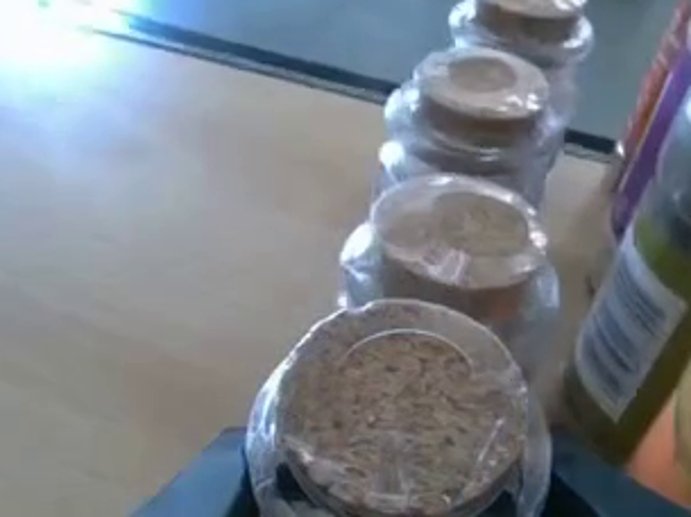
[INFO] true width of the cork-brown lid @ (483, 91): 2.7 cm
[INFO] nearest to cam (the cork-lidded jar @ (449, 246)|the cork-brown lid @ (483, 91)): the cork-lidded jar
